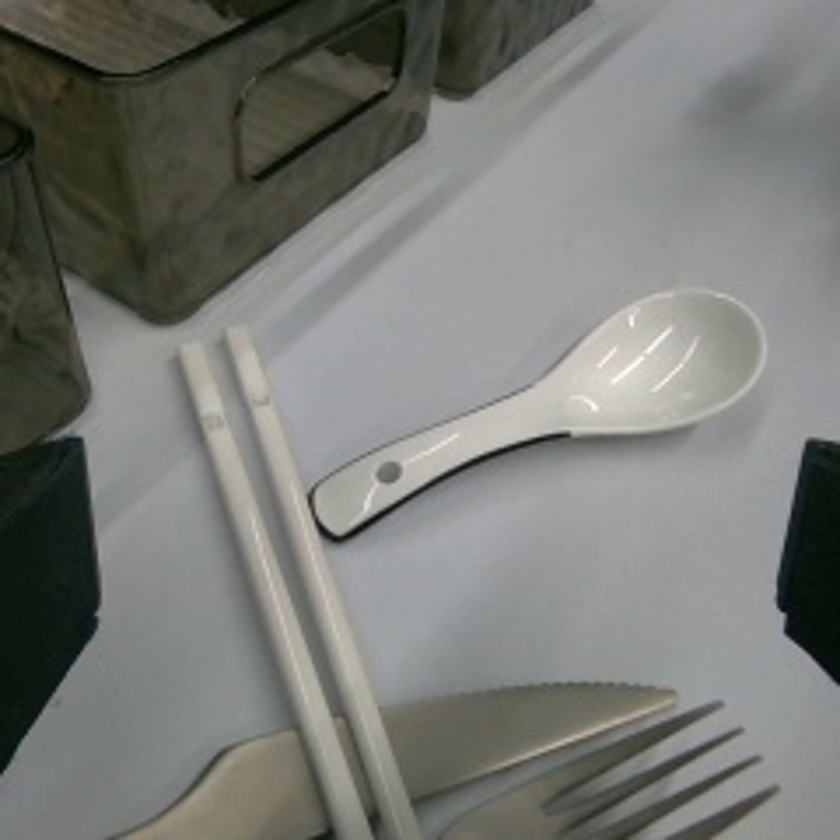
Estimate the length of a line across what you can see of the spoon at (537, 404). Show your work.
Actual span ≈ 12.6 cm
Edge pixels: (334, 472), (762, 329)
Span in pixels = √((762 − 334)² + (472 − 329)²) = 451 px
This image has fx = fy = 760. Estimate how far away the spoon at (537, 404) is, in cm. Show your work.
Depth = focal length × actual span / span in pixels = 760 × 12.6 / 451 = 21.2 cm
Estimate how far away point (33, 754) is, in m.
0.151
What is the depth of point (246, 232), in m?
0.233
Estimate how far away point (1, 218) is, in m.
0.151
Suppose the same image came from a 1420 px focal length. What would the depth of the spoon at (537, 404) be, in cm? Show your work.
Depth = focal length × actual span / span in pixels = 1420 × 12.6 / 451 = 39.7 cm
